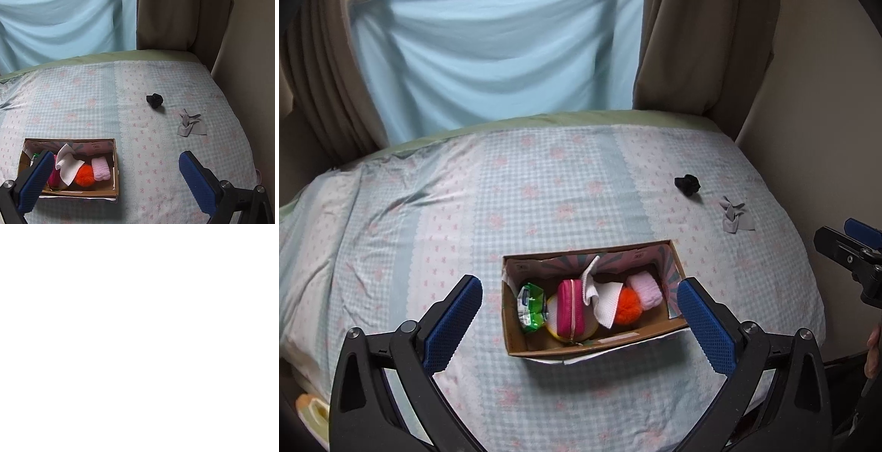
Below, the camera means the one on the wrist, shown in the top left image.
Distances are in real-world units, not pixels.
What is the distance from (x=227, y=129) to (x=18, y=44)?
143.9 centimetres

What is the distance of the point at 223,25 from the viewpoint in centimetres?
68.6

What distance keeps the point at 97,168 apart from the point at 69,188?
0.126m

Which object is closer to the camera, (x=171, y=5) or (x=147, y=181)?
(x=147, y=181)

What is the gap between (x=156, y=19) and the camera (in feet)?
2.322

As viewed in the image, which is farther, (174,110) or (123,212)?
(174,110)

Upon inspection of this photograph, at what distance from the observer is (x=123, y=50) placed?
1.062 meters

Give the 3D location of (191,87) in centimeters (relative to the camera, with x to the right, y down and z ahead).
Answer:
(26.6, -11.8, 68.3)

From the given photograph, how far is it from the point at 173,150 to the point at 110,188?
250 mm

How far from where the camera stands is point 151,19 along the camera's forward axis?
2.348 ft

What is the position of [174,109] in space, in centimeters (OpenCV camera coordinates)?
(15.2, -0.9, 60.7)

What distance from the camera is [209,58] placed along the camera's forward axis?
0.898 meters

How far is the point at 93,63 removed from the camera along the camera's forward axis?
763mm

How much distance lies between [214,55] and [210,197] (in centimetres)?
103.6

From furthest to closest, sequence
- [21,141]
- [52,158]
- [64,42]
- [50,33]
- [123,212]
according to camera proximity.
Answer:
1. [64,42]
2. [50,33]
3. [21,141]
4. [123,212]
5. [52,158]

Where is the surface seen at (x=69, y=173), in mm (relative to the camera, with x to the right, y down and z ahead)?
(-199, 188, 388)

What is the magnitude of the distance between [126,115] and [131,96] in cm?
9.9

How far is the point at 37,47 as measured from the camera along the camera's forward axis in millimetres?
860

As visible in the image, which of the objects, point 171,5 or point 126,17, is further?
point 126,17

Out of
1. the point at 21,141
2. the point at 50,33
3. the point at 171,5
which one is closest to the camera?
the point at 21,141

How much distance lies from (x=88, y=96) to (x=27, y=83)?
1.361 feet

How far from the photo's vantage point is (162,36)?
80.4cm

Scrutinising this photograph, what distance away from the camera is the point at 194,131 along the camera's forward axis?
0.547 m
